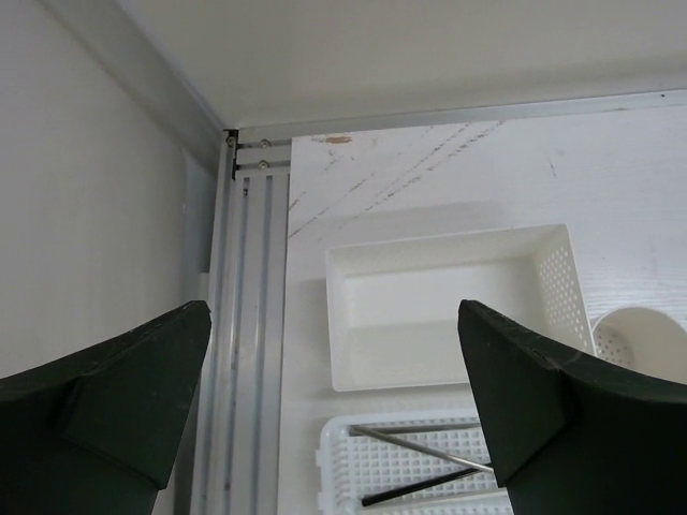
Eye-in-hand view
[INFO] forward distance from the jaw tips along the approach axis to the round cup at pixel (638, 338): 10.0 centimetres
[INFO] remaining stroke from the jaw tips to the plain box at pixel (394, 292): 17.0 centimetres
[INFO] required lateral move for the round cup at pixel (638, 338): right
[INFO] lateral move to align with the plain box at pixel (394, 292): right: 5.6 centimetres
